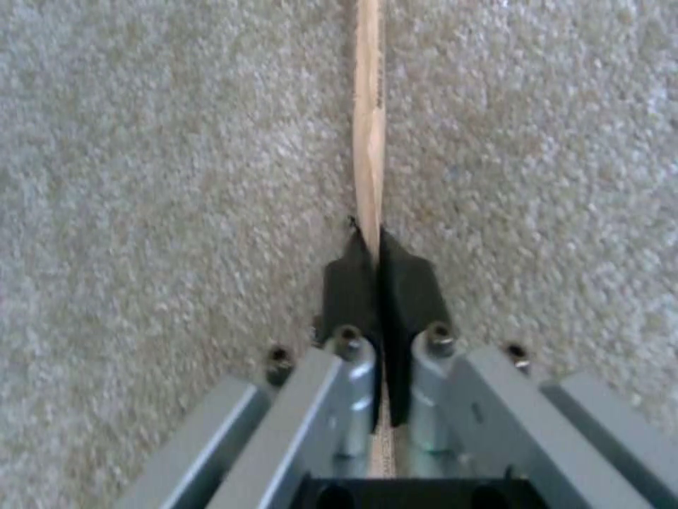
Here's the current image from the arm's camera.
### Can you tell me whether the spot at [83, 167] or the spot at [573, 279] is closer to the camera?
the spot at [573, 279]

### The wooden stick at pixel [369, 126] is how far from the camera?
12.8 centimeters

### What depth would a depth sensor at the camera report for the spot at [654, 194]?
11.8 centimeters

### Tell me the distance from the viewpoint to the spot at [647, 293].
11.2 centimeters

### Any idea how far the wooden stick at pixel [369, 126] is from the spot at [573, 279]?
8.1 centimeters

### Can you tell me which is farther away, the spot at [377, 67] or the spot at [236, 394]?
the spot at [377, 67]

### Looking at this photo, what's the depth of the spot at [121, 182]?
14.3 centimeters

